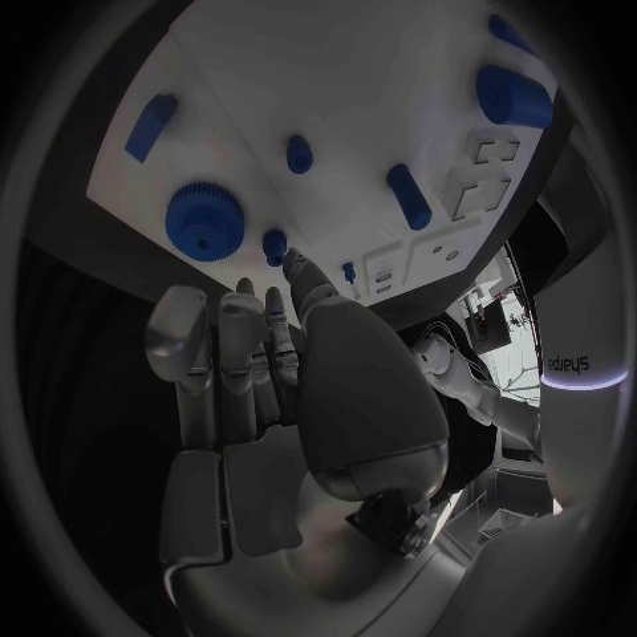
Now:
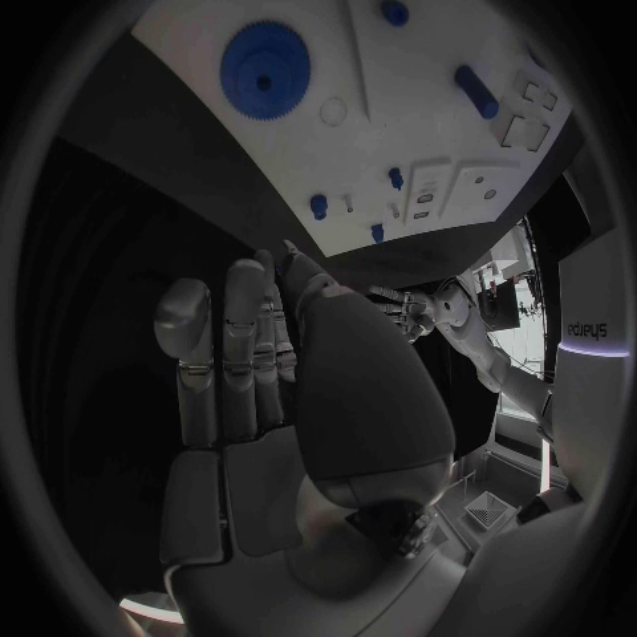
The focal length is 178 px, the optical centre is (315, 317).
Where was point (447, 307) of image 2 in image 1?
[425, 359]
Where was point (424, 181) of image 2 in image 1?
[377, 267]
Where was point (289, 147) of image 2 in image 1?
[242, 271]
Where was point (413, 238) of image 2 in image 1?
[382, 302]
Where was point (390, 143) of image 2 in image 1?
[335, 248]
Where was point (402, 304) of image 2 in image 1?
hidden
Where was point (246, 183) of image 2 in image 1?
[213, 295]
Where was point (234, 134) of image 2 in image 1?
[193, 268]
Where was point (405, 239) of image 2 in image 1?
[375, 305]
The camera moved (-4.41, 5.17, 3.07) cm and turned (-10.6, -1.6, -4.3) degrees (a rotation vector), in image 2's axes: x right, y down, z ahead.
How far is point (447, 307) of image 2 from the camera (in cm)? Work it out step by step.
Same point in image 1: (425, 359)
Lens distortion: too large to triangulate
Estimated depth ≈ 37.5 cm
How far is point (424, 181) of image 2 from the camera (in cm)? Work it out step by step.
Same point in image 1: (377, 267)
Lens distortion: too large to triangulate
Estimated depth ≈ 17.4 cm
